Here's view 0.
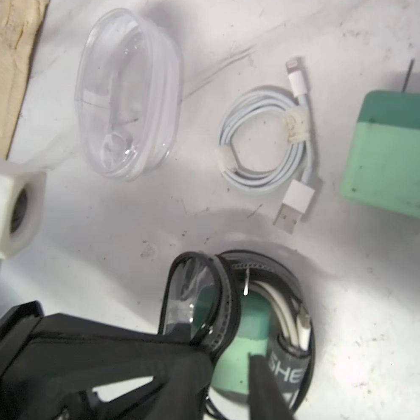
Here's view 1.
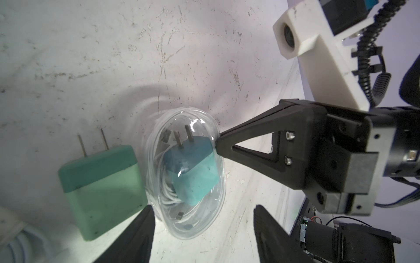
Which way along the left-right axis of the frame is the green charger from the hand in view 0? right
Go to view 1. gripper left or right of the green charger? right
